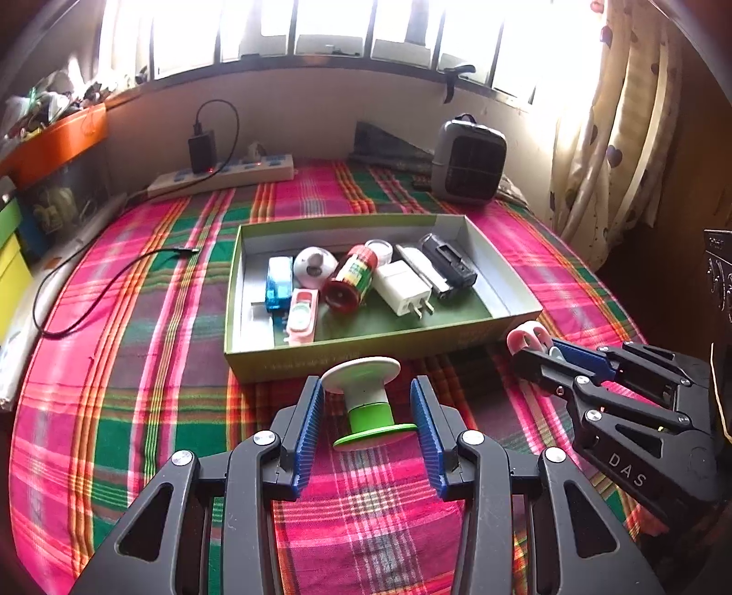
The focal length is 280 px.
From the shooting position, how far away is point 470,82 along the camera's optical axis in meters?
0.42

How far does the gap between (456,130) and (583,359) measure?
35.6 centimetres

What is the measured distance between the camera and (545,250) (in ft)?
1.18

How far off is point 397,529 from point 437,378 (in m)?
0.11

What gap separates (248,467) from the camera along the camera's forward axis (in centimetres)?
6.5

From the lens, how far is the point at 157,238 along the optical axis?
277mm

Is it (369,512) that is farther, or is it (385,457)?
(385,457)

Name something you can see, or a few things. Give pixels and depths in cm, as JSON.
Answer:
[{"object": "shallow green box", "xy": [274, 360], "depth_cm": 15.9}, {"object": "power strip", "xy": [223, 175], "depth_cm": 37.0}, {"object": "white-and-green spool", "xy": [368, 407], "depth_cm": 10.4}, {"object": "small grey heater", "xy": [468, 160], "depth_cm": 36.0}, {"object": "red can", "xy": [350, 284], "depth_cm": 20.3}, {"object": "white charger", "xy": [403, 289], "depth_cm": 22.1}]

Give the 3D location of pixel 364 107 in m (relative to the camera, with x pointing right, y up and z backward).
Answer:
(-0.002, 0.389, -0.437)

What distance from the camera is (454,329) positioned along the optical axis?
0.18 metres

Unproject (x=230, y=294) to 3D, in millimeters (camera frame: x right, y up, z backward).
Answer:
(-93, 11, -178)

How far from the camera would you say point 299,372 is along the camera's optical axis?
0.17 metres

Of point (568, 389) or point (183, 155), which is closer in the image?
point (568, 389)

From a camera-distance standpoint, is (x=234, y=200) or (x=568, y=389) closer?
(x=568, y=389)

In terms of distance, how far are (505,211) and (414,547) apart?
50.2cm

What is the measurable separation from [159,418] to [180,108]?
53.1cm

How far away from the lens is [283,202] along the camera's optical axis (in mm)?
347

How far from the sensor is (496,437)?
16.4cm
